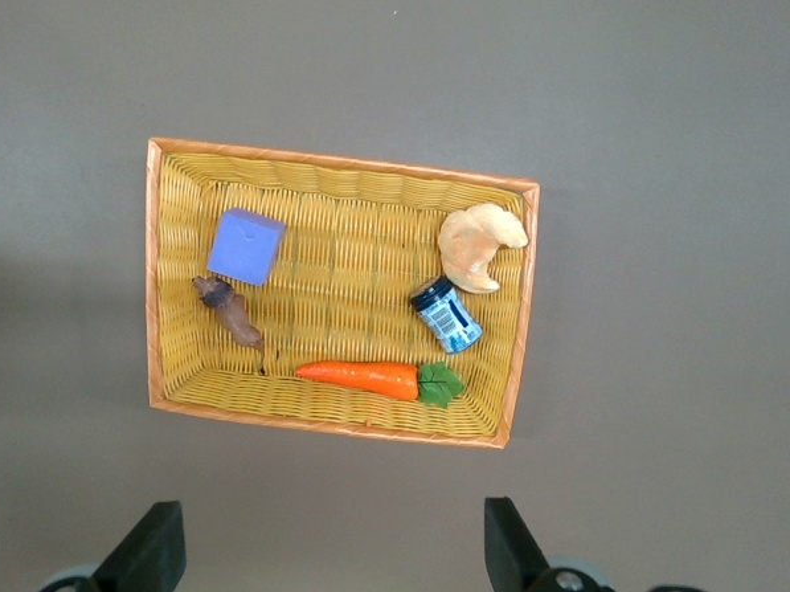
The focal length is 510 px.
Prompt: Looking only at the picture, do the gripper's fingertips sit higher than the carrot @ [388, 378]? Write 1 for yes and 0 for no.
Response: 0.

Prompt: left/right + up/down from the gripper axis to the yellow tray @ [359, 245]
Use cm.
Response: The gripper should go 0.3 cm to the right and 9.4 cm up.

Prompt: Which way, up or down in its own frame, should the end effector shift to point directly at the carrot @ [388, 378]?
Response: In gripper coordinates, the vertical direction toward the carrot @ [388, 378] is down.

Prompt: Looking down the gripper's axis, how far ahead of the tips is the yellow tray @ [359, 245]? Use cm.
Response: Approx. 41.9 cm.

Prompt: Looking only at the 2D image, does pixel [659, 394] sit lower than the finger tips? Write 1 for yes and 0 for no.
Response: 0.

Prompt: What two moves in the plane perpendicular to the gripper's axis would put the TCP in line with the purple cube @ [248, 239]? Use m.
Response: To center the purple cube @ [248, 239] on the tool axis, the gripper moves 0.106 m to the left and 0.099 m up.

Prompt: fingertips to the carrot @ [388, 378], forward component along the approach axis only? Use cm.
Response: 39.3 cm or so.

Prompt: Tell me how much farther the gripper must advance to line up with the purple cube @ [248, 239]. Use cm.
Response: Approximately 35.8 cm.

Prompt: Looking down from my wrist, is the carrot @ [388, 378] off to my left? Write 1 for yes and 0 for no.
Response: 0

